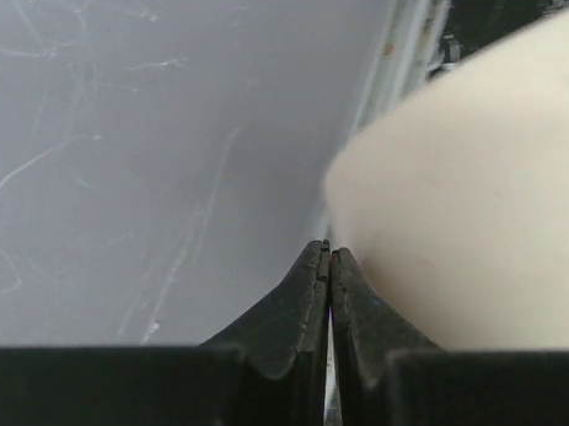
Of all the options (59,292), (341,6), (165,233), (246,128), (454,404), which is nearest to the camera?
(454,404)

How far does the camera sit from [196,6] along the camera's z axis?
0.249m

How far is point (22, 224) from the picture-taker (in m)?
0.210

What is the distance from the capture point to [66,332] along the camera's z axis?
246 millimetres

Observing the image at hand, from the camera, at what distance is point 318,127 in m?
0.387

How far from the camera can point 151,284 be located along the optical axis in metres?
0.284

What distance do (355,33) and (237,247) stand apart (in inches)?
7.25

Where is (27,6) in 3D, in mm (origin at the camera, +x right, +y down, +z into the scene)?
(-87, -70, 186)

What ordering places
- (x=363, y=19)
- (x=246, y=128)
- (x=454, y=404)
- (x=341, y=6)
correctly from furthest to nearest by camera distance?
(x=363, y=19)
(x=341, y=6)
(x=246, y=128)
(x=454, y=404)

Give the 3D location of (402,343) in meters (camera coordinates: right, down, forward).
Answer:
(0.018, 0.020, 0.082)

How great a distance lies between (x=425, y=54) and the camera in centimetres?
38.0

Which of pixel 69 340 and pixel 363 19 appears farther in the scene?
pixel 363 19

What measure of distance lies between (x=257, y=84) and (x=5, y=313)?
17.2 centimetres

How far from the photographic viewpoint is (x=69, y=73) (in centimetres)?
20.6

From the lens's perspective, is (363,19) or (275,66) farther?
(363,19)

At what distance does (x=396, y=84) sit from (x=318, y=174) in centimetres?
9.4

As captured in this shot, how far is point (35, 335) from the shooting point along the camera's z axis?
0.760 feet

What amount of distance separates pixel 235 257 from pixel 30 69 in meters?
0.181

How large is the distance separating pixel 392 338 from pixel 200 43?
0.212 meters

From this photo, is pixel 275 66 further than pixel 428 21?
No

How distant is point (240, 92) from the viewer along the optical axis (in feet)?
0.971

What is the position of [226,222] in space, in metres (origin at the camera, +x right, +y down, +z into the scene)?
(-0.034, 0.006, 0.324)

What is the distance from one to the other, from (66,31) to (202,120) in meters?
0.087
